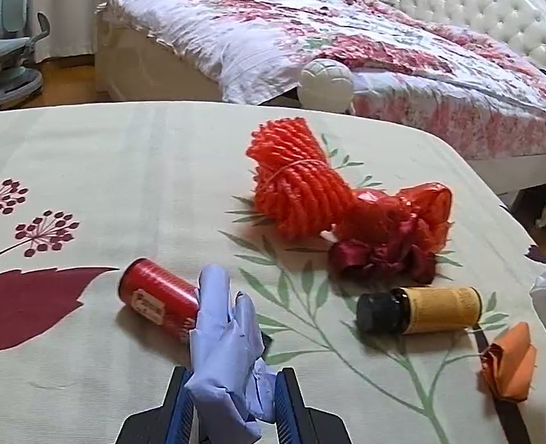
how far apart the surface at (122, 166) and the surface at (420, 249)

Roughly 210 mm in a straight line.

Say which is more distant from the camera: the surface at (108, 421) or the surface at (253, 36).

The surface at (253, 36) is the farther one.

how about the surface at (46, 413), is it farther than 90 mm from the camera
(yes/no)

yes

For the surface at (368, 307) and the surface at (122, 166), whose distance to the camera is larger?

The surface at (122, 166) is the more distant one.

